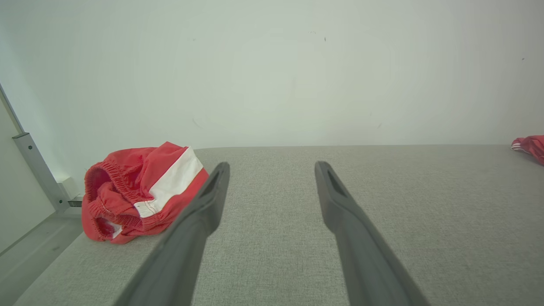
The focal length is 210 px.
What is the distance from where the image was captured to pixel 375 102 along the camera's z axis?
643mm

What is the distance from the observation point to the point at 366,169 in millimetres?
391

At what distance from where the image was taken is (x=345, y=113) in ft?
2.17

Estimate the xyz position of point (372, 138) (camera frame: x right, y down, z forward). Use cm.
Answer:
(31.9, -4.6, 68.7)

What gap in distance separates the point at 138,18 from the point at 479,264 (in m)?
0.87

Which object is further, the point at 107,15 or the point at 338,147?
the point at 107,15

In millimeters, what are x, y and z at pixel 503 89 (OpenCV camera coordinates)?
(678, -188, 604)

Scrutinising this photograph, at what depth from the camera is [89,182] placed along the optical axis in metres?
0.27

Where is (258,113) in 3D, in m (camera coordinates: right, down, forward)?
(-0.042, -0.123, 0.676)

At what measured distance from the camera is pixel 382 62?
600mm

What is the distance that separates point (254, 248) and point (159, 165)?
0.18 meters

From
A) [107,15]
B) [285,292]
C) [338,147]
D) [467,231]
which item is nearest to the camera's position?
[285,292]

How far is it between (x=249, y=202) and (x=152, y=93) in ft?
1.83

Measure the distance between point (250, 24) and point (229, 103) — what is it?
22.4 cm

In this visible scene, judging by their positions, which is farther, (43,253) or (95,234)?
(43,253)

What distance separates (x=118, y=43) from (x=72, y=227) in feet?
2.46

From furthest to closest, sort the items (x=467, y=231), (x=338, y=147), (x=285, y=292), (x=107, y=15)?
1. (x=107, y=15)
2. (x=338, y=147)
3. (x=467, y=231)
4. (x=285, y=292)

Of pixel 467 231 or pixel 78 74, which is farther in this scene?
pixel 78 74

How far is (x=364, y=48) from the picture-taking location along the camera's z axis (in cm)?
59.0

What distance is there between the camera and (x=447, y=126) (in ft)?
2.15

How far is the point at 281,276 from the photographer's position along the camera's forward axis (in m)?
0.23

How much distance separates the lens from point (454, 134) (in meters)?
0.67

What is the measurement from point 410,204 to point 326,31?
1.601ft
